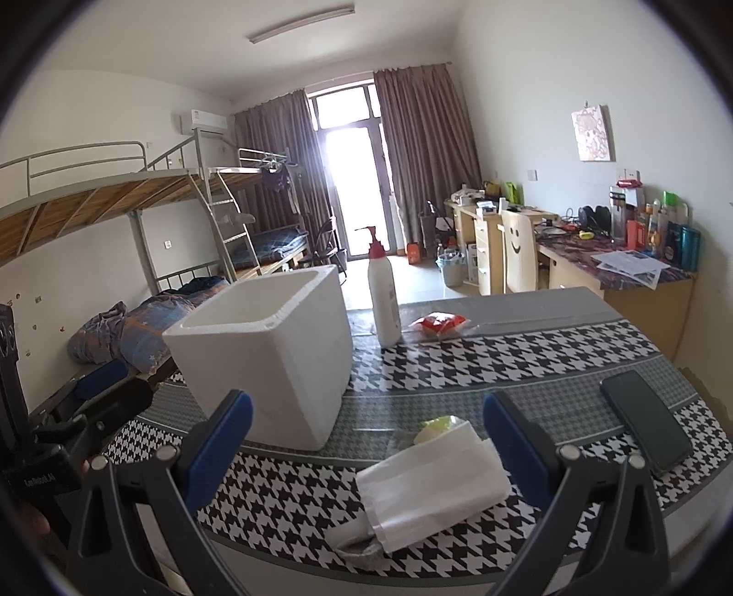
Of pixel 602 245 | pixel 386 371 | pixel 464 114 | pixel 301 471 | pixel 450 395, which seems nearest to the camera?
pixel 301 471

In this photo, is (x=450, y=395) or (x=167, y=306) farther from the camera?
(x=167, y=306)

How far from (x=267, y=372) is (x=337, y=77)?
428.6 centimetres

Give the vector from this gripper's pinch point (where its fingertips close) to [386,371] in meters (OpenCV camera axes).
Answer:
(0.028, 0.051, 0.278)

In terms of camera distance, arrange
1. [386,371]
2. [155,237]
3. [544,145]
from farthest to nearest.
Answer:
[155,237] > [544,145] > [386,371]

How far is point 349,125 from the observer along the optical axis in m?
3.33

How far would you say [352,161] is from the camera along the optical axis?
3.58m

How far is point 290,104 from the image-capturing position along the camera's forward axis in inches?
122.35

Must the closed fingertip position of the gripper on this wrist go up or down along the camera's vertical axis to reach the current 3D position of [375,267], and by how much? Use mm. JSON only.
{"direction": "up", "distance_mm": 105}

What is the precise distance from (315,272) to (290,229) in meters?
3.77

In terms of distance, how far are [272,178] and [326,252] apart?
1.09 metres

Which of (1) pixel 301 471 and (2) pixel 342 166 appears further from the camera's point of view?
(2) pixel 342 166

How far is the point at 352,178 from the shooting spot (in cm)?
367.2

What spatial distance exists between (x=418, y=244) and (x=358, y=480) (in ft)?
11.88

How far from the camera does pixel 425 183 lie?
3420mm

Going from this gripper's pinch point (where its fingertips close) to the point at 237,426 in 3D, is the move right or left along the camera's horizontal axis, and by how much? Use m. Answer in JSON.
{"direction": "left", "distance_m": 0.050}

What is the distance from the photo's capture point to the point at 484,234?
176.7cm

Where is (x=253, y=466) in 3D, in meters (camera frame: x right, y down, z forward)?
(-0.133, 0.180, 0.272)

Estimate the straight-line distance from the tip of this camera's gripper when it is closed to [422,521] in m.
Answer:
0.13

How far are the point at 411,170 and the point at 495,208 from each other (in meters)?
2.04

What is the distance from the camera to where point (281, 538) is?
0.19 metres

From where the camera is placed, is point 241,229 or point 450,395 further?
point 241,229

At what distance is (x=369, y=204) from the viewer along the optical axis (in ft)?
12.49

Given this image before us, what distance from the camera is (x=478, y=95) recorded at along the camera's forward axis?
2296mm

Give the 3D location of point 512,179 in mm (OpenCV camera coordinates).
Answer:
(1398, -1277, 2227)

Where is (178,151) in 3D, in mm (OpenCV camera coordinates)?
(-2165, -1844, 2287)

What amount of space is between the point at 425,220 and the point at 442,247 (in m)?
0.46
